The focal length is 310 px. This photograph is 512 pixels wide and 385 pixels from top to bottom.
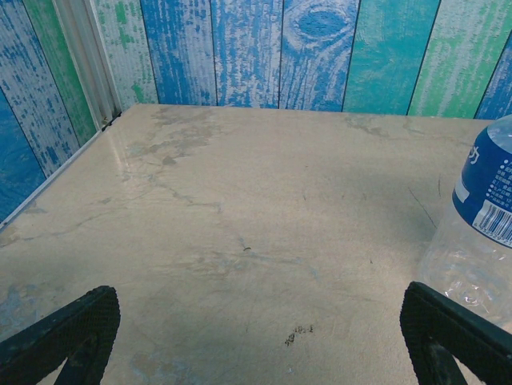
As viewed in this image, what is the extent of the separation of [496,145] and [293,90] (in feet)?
1.11

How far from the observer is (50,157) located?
404mm

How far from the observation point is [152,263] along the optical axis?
9.52 inches

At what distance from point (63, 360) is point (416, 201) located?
11.84 inches

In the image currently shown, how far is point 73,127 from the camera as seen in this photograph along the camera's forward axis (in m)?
0.45

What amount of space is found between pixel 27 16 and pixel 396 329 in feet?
1.58

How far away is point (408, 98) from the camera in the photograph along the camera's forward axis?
446 mm

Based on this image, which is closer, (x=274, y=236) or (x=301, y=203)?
(x=274, y=236)

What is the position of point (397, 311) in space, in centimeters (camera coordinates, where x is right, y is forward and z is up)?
(9.4, 20.9, -8.0)

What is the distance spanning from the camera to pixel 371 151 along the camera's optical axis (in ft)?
1.20

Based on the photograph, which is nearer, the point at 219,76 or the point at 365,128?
the point at 365,128

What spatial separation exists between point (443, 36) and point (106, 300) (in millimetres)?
477

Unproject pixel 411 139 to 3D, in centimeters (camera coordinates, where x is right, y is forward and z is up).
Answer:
(19.3, 39.0, 6.7)

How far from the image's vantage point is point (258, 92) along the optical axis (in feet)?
1.53

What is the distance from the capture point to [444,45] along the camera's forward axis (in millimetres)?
402

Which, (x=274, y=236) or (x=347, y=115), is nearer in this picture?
(x=274, y=236)

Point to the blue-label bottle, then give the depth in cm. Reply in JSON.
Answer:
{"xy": [480, 234], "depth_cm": 17.8}

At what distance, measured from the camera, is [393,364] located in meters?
0.18
